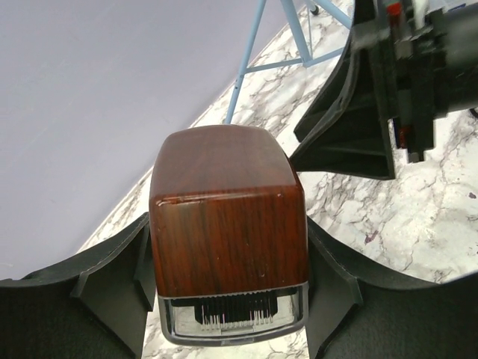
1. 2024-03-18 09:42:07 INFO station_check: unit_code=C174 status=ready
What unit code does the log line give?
The log line gives the unit code C174.
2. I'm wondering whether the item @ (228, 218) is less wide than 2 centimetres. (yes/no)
no
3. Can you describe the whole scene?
In the foreground, black gripper fingers hold a reddish-brown, wood-grained object with a clear section at its lower end. Behind it is a white surface with grey marble-like veins, next to a plain pale greyish-purple area. Another black mechanical part comes in from the right, and part of a light blue frame stands near the top.
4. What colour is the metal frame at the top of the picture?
The metal frame is light blue.
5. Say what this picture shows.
A dark gripper holds a glossy reddish-brown wood-look object with a clear window at one end, above a white marbled surface.
